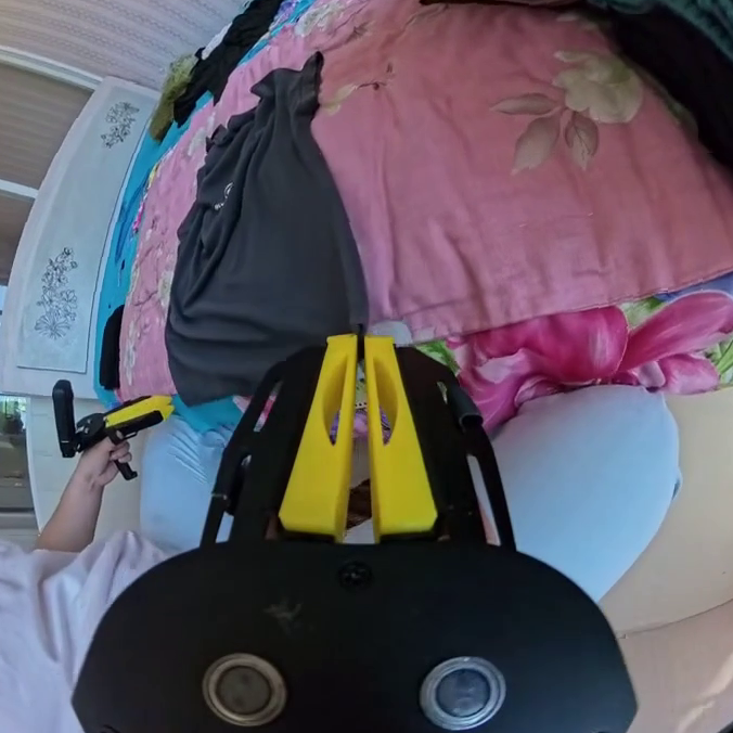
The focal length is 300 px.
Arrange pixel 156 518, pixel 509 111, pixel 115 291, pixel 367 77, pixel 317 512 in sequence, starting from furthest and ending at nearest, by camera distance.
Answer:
pixel 115 291 → pixel 156 518 → pixel 367 77 → pixel 509 111 → pixel 317 512

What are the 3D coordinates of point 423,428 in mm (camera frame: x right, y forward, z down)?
(16, 82, 17)

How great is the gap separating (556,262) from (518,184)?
6.3cm

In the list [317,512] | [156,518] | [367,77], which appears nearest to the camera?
[317,512]

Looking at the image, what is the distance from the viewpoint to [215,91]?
1.828 ft

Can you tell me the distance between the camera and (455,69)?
0.642ft

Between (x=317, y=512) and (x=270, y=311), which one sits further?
(x=270, y=311)

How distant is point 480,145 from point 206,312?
392 mm

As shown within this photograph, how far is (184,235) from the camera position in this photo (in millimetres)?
468

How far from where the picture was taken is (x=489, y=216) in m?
0.186

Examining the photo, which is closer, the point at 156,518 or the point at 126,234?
the point at 156,518

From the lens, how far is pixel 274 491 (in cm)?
6.6

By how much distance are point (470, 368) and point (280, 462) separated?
184 mm

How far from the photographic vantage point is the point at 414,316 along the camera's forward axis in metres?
0.233

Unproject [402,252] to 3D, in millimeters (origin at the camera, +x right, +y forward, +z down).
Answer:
(29, 228, -89)

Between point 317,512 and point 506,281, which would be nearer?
point 317,512

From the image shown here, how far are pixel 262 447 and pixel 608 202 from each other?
0.240 metres

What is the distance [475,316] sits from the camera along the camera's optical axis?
0.204m

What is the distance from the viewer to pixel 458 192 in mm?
197

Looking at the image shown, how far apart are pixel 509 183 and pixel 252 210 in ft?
1.008

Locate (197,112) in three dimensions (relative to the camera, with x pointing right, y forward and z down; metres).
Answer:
(-0.507, 0.621, -0.750)

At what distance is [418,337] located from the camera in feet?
0.780

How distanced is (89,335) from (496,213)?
1.523 metres
